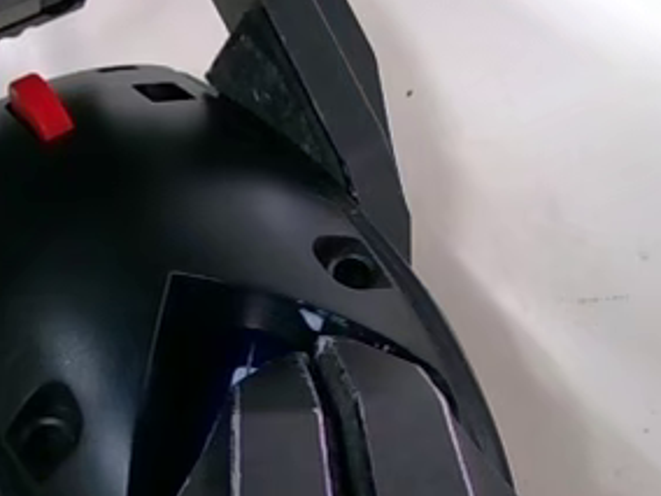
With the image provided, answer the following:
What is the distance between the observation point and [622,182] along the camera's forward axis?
0.149 meters

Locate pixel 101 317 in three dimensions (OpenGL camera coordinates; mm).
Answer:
(-26, -8, -101)

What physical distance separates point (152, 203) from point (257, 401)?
0.039 meters

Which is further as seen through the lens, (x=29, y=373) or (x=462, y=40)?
(x=462, y=40)

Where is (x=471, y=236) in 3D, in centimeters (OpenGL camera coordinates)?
(2.1, 0.2, -14.3)

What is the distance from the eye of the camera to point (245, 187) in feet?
0.382

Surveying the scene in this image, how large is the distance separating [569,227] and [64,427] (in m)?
0.083

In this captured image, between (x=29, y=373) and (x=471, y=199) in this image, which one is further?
(x=471, y=199)

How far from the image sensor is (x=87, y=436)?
0.310 feet

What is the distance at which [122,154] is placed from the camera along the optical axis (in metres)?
0.119

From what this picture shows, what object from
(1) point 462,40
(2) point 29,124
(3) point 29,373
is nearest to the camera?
(3) point 29,373

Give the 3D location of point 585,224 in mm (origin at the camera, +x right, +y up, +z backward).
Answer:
(38, 3, -144)

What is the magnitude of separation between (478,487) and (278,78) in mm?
77

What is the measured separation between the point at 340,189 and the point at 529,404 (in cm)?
3.9

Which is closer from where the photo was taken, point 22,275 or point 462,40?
point 22,275

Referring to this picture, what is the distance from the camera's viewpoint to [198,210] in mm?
111

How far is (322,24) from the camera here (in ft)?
0.427

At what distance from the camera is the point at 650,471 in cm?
11.9

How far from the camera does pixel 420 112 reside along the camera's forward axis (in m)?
0.161

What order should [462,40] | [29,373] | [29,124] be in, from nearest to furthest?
[29,373]
[29,124]
[462,40]

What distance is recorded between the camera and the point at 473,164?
152 millimetres

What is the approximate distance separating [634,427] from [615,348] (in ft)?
0.040

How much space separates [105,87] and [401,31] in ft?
0.210
